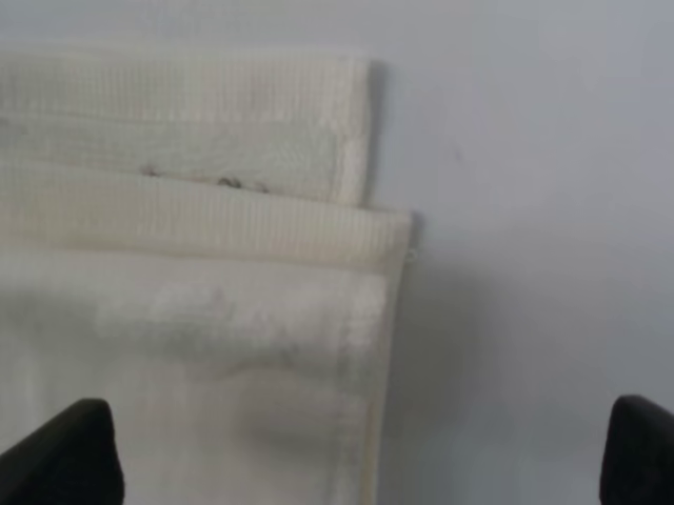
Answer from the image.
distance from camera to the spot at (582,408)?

~15.6 cm

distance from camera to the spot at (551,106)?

~13.8 cm

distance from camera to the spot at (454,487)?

~16.3 cm

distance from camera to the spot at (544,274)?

~14.7 cm

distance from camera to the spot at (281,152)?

~14.1 cm

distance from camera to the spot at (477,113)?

~13.9 cm

